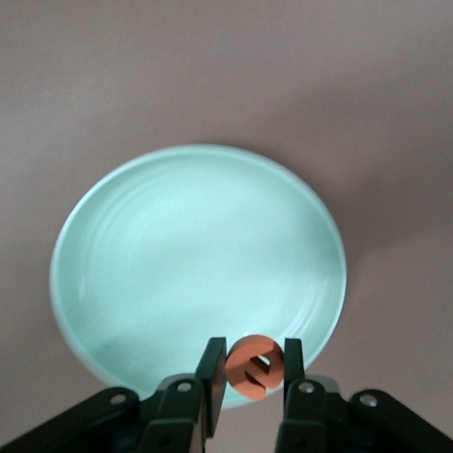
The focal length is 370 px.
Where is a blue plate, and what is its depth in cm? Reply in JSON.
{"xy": [197, 243], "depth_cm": 26.3}
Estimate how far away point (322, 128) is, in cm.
25.4
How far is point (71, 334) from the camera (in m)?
0.248
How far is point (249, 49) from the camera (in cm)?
23.4
